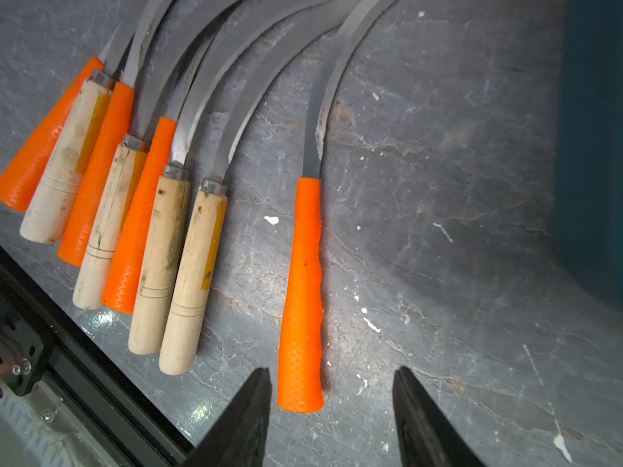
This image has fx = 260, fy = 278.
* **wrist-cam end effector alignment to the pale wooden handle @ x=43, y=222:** Left: 23cm / up: 0cm
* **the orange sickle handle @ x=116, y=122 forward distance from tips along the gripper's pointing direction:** 16cm
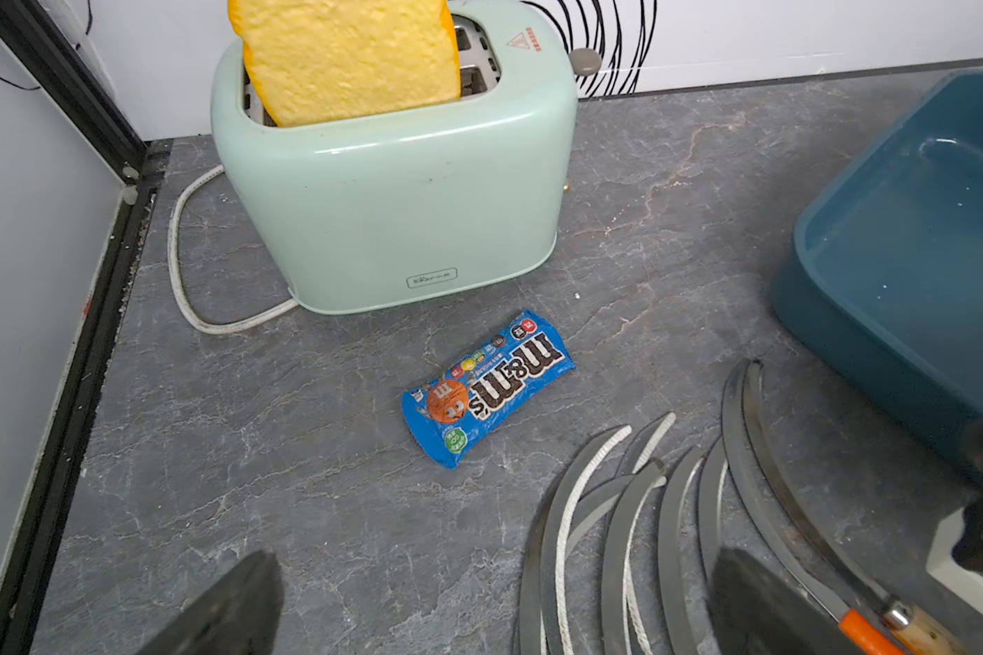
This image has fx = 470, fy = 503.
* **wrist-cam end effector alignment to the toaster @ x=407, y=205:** Left: 5cm / up: 1cm
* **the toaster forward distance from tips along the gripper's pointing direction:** 22cm
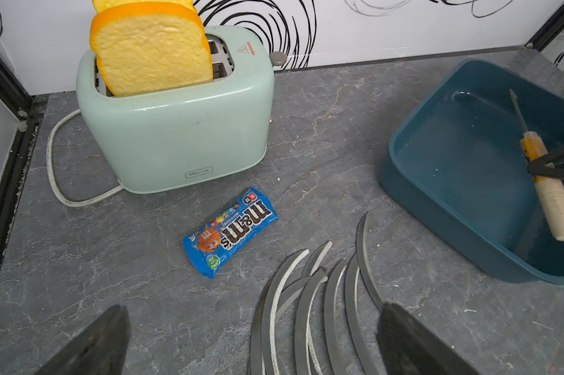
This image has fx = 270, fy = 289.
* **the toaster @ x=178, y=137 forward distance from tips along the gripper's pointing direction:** 23cm
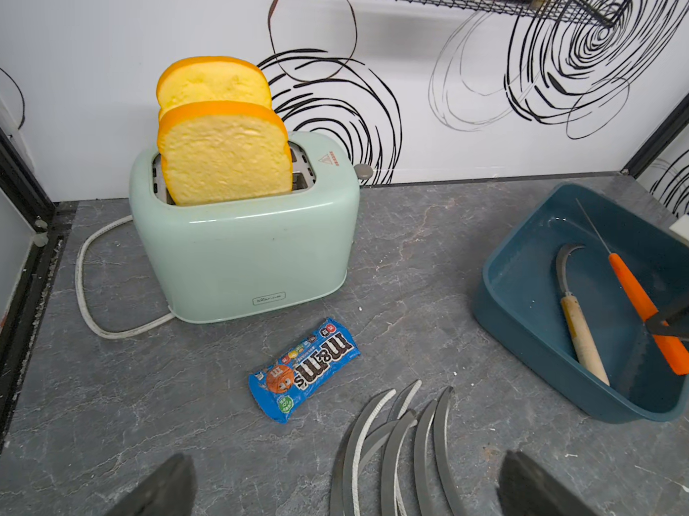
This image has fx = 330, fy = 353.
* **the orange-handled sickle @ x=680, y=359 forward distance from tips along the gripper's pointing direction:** 21cm
